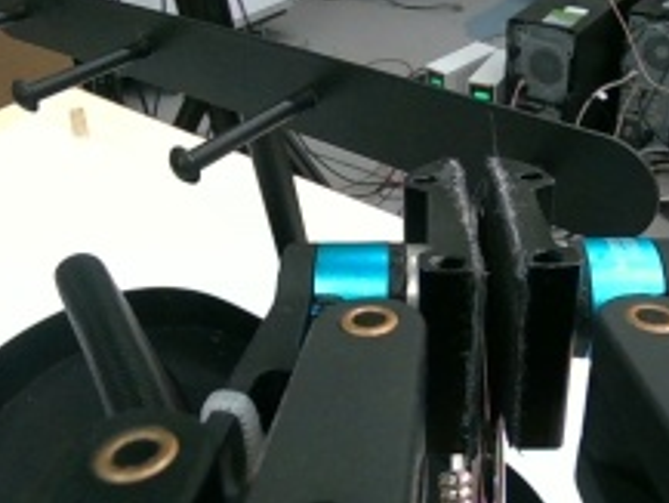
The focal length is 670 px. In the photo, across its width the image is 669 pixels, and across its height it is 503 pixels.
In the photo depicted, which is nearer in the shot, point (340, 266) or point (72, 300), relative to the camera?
point (340, 266)

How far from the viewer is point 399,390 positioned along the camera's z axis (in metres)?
0.062

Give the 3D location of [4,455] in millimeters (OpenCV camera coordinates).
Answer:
(-152, 95, 331)

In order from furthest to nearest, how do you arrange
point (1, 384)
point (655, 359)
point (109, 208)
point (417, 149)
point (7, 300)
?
point (109, 208) > point (7, 300) > point (1, 384) > point (417, 149) > point (655, 359)

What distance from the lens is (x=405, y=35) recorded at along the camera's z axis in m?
2.273

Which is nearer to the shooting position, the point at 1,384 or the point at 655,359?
the point at 655,359

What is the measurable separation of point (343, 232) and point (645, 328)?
377 millimetres

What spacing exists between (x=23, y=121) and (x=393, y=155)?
54.8 cm

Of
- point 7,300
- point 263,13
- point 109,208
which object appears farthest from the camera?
point 263,13

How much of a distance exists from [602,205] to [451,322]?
0.066m

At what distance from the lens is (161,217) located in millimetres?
475

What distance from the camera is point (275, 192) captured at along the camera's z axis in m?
0.222

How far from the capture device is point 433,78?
67.90 inches

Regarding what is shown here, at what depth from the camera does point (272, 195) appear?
22.3 cm

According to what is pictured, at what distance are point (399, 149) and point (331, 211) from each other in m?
0.308

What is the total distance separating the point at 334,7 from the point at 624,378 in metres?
2.676

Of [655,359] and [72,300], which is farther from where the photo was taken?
[72,300]

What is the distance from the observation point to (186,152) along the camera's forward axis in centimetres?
14.9

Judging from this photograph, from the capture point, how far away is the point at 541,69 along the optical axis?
1433mm

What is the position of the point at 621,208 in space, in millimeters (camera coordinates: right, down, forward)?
(59, -9, 131)

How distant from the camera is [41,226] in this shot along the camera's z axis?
48.5 cm

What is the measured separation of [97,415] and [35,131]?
349 mm

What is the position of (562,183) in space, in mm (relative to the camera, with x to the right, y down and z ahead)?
(48, -14, 137)
